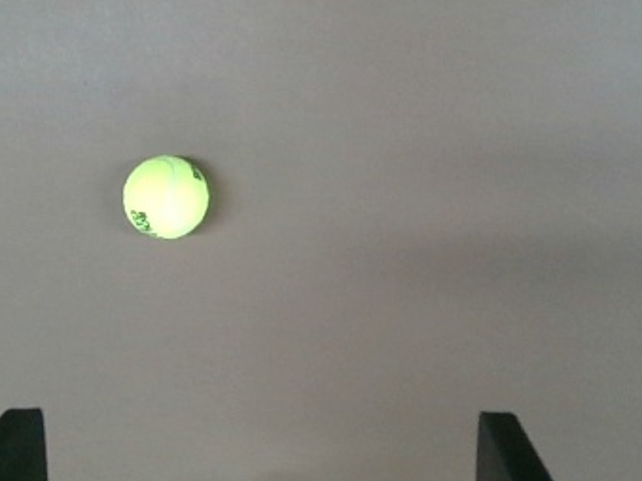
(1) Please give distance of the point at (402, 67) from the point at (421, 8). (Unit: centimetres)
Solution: Around 5.1 centimetres, point to point.
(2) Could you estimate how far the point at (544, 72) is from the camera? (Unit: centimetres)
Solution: It's roughly 61.1 centimetres from the lens.
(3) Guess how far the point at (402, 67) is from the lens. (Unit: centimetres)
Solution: I'd estimate 61.0 centimetres.
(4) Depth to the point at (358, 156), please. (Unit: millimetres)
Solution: It's 626 millimetres away.
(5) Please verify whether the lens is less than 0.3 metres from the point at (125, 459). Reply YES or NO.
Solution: NO.
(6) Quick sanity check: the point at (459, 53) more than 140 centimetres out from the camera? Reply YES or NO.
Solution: NO.
